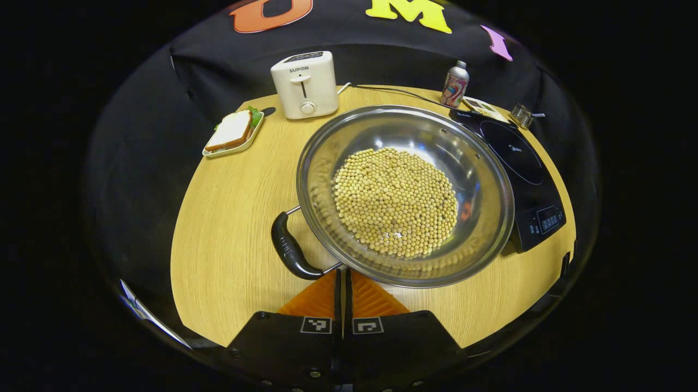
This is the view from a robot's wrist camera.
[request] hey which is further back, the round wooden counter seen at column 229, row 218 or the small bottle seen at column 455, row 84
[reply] The small bottle.
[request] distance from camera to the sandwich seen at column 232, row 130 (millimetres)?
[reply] 290 mm.
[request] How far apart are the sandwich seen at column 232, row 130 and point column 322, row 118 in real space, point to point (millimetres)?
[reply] 205 mm.
